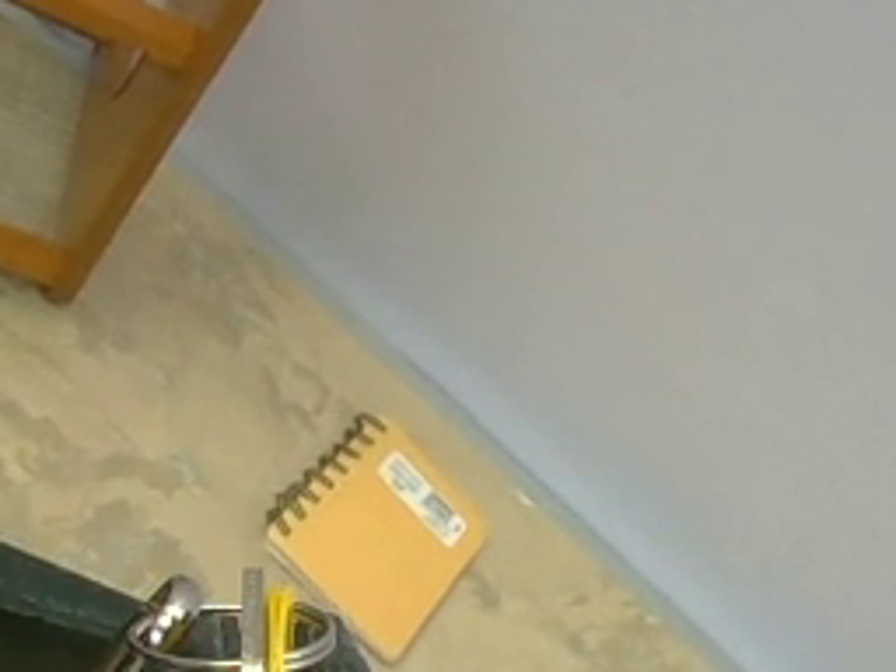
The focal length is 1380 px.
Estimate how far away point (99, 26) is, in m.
0.49
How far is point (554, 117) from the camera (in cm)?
62.4
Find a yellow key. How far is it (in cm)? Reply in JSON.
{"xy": [274, 652], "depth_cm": 12.8}
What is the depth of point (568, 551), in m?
0.70
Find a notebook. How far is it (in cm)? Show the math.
Location: (372, 540)
Opposite edges: (312, 466), (443, 597)
Span in pixels = sqrt((443 - 312)^2 + (597 - 466)^2) = 185 px
Actual span: about 8.5 cm
Depth = focal length * actual span / span in pixels = 1380 * 8.5 / 185 = 63.4 cm
